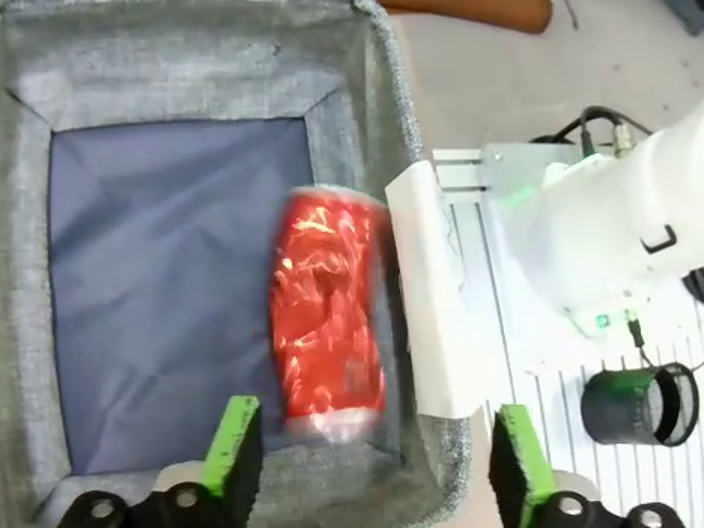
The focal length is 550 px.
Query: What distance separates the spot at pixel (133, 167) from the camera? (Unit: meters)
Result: About 0.315 m.
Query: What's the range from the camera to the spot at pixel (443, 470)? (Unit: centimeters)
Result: About 25.3 cm.
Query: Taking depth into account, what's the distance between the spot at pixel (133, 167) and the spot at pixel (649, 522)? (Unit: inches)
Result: About 12.5 in.
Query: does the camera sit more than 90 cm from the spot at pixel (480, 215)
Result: Nope.
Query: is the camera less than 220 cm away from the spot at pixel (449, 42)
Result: Yep.
